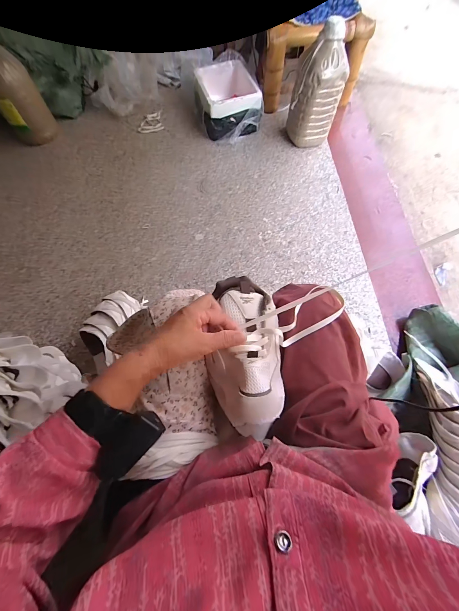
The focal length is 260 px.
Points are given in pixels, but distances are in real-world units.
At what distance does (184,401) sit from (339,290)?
74.5 cm

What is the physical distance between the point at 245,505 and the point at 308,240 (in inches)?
37.53

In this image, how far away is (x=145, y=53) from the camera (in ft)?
4.681

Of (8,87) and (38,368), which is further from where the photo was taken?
(8,87)

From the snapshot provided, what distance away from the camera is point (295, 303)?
38.7 centimetres

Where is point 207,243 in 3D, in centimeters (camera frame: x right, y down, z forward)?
(-8.5, -24.4, 101.0)

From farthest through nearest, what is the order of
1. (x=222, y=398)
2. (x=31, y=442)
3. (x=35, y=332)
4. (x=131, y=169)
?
(x=131, y=169) > (x=35, y=332) > (x=222, y=398) > (x=31, y=442)

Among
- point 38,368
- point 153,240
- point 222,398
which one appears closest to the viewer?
point 222,398

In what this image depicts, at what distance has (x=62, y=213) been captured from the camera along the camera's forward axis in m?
1.092

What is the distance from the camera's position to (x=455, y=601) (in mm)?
152

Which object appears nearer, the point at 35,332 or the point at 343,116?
the point at 35,332

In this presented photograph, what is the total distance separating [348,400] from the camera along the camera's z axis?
1.157 feet

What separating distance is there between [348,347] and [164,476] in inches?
13.11

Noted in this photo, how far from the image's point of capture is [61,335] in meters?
0.863

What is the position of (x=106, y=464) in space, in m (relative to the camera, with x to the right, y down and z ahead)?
(-0.124, 0.161, 0.257)

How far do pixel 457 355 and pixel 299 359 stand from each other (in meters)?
0.682

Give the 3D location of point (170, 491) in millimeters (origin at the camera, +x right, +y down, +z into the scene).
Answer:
(-71, 224, 306)

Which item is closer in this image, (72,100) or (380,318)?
(380,318)

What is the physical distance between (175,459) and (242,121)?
1.391 m

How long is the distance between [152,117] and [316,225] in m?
1.077

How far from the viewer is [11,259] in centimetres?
98.8

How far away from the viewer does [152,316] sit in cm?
40.3

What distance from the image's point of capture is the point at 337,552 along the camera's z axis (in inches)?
7.29
